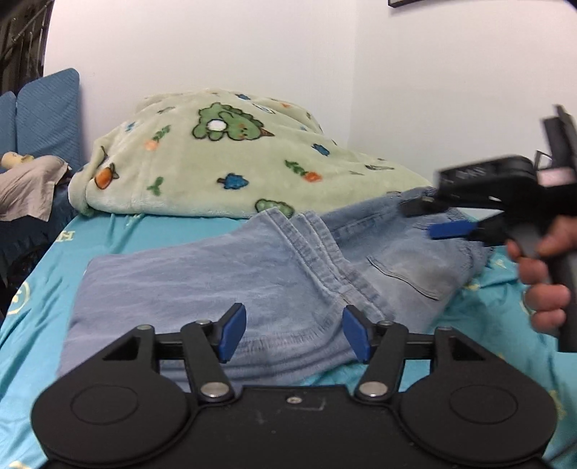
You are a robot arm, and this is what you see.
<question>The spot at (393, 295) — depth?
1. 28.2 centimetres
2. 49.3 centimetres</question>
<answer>1</answer>
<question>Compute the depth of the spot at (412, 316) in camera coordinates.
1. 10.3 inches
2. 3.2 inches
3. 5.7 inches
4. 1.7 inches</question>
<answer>1</answer>
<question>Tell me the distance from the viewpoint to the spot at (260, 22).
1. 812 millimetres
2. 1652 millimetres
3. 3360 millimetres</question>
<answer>1</answer>
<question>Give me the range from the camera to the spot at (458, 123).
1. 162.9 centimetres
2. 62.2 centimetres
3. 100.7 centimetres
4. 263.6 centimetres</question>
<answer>2</answer>
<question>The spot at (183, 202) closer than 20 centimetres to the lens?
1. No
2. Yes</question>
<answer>1</answer>
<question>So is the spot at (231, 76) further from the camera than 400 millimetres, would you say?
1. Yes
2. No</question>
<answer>1</answer>
